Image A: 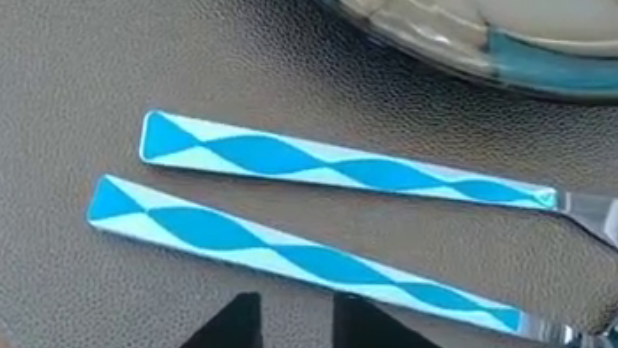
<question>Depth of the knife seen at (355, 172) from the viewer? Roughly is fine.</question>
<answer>170mm</answer>
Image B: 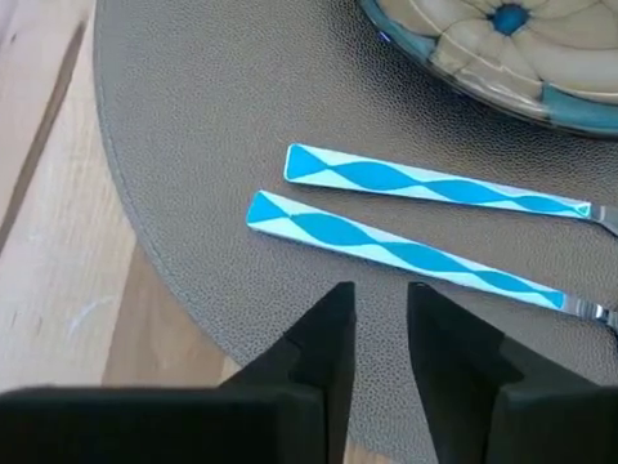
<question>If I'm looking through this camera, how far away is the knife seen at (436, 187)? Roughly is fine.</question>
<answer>162mm</answer>
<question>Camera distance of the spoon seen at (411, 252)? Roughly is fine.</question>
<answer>159mm</answer>
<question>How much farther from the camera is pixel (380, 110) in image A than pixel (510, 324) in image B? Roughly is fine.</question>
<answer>26mm</answer>
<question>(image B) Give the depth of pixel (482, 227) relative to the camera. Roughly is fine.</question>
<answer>161mm</answer>
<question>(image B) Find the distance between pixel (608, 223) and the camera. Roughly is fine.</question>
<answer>157mm</answer>
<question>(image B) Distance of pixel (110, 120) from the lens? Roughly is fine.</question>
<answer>180mm</answer>
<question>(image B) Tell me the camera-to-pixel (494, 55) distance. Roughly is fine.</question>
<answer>159mm</answer>
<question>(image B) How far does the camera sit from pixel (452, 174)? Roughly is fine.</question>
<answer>166mm</answer>
